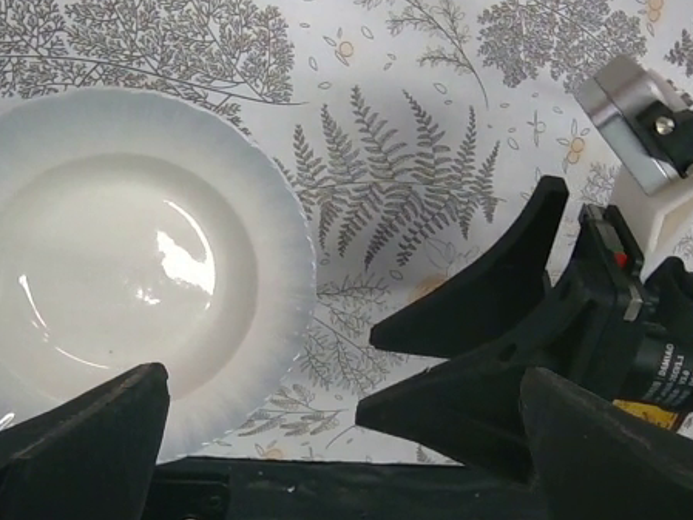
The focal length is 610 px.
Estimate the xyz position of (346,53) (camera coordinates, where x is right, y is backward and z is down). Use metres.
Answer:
(0.000, -0.323, -0.107)

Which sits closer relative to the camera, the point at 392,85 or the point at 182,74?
the point at 182,74

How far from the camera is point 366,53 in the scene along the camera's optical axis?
326mm

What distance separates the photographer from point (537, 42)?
0.358m

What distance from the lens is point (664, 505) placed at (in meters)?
0.079

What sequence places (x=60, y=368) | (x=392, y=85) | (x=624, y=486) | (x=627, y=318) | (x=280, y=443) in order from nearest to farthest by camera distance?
(x=624, y=486) < (x=627, y=318) < (x=60, y=368) < (x=392, y=85) < (x=280, y=443)

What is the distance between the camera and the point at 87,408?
0.108 meters

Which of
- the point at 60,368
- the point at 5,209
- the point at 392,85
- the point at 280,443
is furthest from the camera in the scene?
the point at 280,443

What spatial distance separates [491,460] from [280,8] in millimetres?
236

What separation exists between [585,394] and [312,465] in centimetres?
29.5

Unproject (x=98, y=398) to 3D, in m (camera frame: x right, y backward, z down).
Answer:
(-0.048, -0.114, 0.027)

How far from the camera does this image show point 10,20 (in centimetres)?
27.0

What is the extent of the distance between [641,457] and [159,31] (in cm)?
27.8

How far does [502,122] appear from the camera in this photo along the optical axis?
0.364 metres

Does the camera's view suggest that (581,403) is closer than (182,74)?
Yes

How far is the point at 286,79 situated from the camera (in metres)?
0.316

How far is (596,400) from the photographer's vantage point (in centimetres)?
11.4

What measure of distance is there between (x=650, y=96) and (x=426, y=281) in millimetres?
193

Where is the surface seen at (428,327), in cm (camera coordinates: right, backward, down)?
(4.2, -30.8, 3.5)

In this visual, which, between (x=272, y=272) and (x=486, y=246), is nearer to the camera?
(x=272, y=272)

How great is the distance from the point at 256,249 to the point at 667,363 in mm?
190

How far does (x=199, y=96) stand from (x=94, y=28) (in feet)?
0.176

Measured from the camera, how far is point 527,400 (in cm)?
14.3
